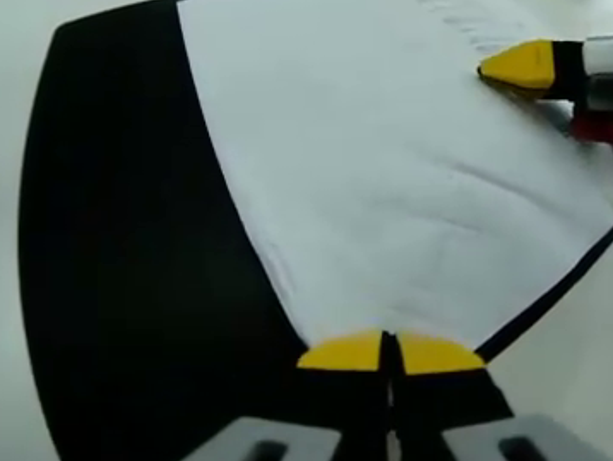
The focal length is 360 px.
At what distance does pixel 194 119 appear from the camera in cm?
17.6

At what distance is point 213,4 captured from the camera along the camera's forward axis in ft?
0.77

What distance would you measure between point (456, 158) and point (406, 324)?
0.304ft

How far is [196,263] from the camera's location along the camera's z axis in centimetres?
13.9

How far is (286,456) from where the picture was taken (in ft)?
0.19

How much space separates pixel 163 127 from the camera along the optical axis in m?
0.17

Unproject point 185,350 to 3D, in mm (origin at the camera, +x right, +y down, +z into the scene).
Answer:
(-45, 44, 122)

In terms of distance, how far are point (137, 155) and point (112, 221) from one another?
3.7 centimetres

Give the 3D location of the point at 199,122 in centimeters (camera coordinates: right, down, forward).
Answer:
(-5.7, -5.2, 17.5)

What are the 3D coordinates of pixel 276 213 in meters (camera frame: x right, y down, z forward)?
(-0.013, -0.007, 0.151)

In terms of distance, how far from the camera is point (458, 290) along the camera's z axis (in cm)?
13.6

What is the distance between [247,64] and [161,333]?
156 mm

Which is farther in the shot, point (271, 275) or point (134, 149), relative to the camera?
point (134, 149)

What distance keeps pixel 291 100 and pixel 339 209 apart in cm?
7.2

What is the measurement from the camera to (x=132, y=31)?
21.3 cm

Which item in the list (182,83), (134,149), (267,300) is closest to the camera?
(267,300)

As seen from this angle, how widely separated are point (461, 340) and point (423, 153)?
0.09 metres

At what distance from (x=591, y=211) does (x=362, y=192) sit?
0.13 m

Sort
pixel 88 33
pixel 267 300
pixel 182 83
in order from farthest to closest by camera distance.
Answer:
pixel 88 33
pixel 182 83
pixel 267 300

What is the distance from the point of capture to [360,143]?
6.81 inches

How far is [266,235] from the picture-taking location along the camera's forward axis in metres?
0.15

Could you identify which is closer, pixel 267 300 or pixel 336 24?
pixel 267 300

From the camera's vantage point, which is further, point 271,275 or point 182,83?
point 182,83
